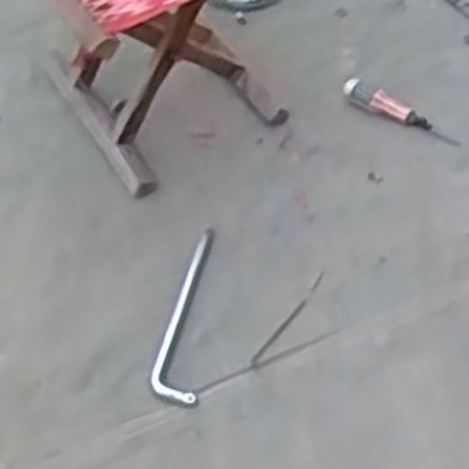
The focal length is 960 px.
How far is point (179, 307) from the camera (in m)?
1.236
